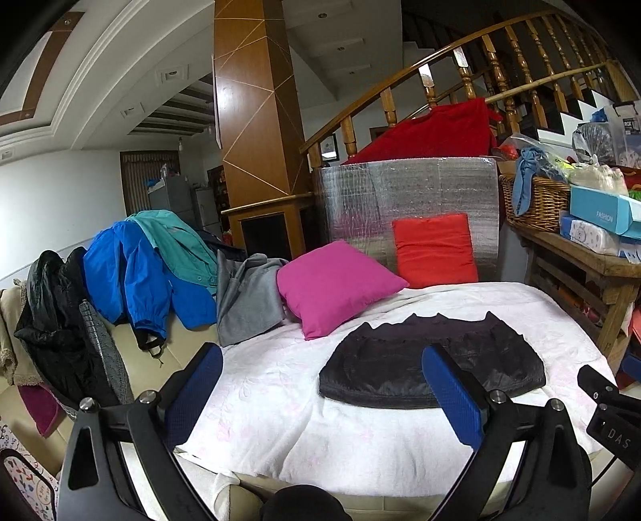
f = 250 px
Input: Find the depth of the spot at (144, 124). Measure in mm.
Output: About 2630 millimeters.
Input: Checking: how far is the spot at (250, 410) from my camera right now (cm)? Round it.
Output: About 51 centimeters.
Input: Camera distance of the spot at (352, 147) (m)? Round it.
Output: About 1.21 meters.
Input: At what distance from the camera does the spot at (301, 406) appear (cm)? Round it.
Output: About 50 centimeters.
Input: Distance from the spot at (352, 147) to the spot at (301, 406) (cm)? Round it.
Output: About 125 centimeters.
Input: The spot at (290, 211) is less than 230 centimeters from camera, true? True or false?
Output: True.
